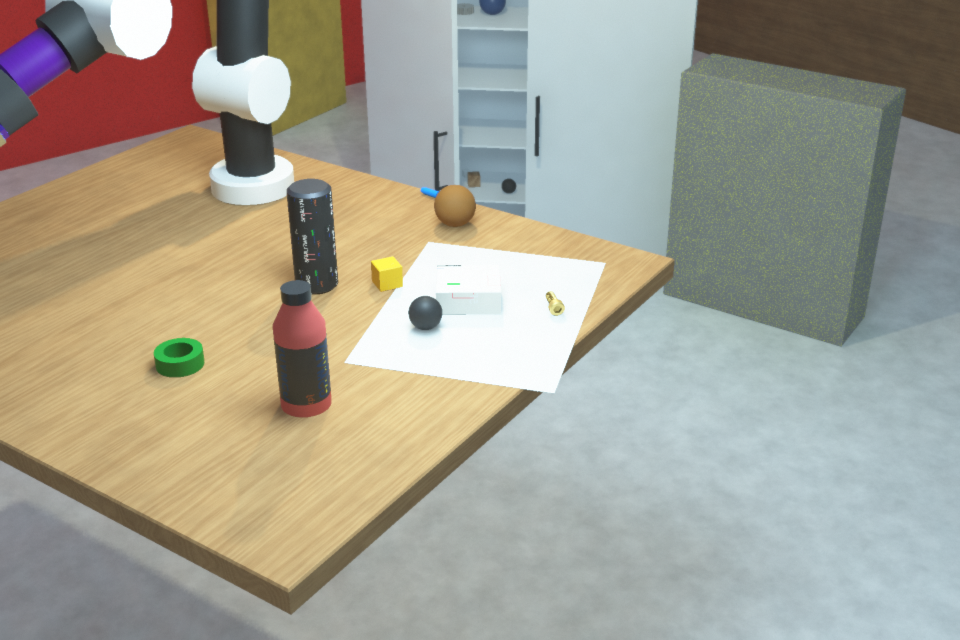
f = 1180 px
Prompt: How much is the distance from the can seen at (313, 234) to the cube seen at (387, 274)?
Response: 0.3 ft

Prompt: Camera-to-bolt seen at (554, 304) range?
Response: 4.6 ft

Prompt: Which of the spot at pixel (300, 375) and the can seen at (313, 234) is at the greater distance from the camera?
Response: the can seen at (313, 234)

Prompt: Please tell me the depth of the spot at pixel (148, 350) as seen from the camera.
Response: 4.4 ft

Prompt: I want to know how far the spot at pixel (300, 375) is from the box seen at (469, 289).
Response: 0.9 ft

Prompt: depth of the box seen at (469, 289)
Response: 4.6 ft

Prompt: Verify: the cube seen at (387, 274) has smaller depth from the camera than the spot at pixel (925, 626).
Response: yes

